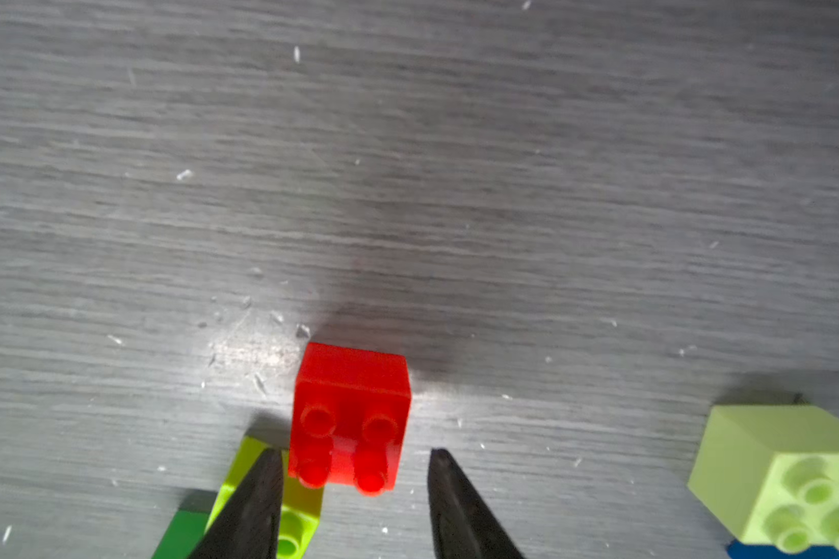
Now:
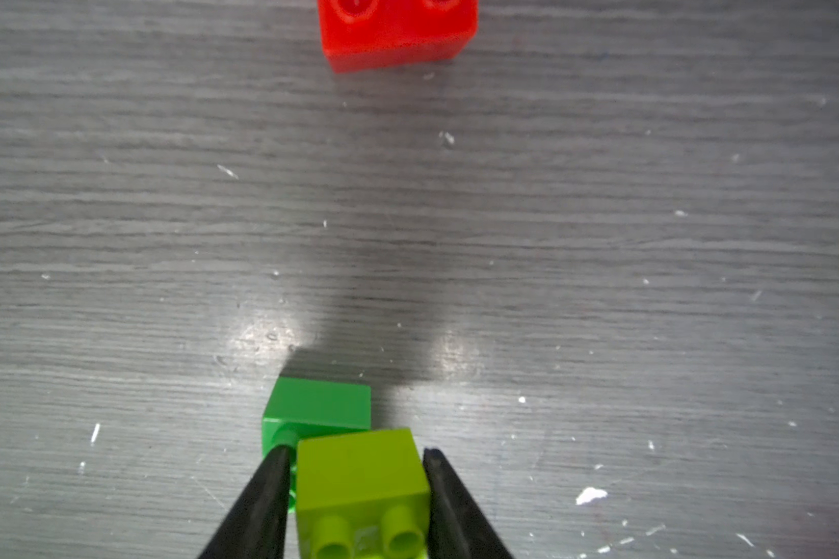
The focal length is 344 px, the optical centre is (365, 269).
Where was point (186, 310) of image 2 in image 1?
[87, 442]
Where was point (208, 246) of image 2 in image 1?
[104, 395]
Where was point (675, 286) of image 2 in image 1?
[507, 451]
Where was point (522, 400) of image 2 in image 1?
[385, 531]
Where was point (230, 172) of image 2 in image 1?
[120, 342]
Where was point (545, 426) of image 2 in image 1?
[406, 552]
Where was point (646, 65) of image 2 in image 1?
[466, 288]
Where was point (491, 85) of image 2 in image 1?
[338, 294]
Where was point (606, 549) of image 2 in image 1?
out of view
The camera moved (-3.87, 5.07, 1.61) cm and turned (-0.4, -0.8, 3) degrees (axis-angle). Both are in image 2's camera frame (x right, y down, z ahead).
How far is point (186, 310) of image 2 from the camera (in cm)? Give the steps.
Match in image 1: (87, 442)
Lens distortion: small, but non-square pixels can throw off triangulation
Estimated depth ≈ 11.0 cm
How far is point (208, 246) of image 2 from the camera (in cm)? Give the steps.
Match in image 1: (104, 395)
Lens distortion: small
Corrected for the turn = (104, 395) rotated by (0.4, 0.8, -3) degrees = (119, 404)
Shift in y = 404 − 246 = 158 px
Pixels from centre = 404 − 269 = 135 px
Depth = (focal length × move down − pixels from centre × move ahead) / shift = (344 × 5.07 − 135 × 1.61) / 158 = (1744.08 − 217.35) / 158 = 1526.73 / 158 = 9.7 cm
